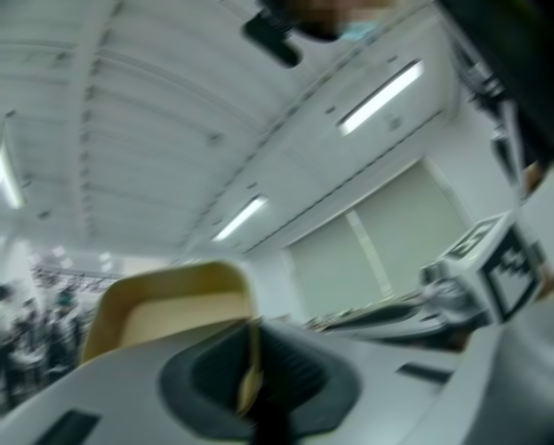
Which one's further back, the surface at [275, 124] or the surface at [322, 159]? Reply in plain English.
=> That's the surface at [322, 159].
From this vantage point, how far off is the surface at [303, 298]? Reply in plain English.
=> It's roughly 4.04 metres from the lens.
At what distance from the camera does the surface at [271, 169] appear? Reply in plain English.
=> Approximately 2.41 metres.
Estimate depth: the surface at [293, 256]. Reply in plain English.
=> I'd say 4.45 metres.
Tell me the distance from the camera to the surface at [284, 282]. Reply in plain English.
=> It's about 4.44 metres away.
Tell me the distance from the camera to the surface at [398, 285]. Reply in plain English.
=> That's 2.92 metres.
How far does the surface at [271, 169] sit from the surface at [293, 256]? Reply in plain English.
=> I get 2.73 metres.
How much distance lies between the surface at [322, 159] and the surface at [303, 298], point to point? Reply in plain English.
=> Close to 3.38 metres.
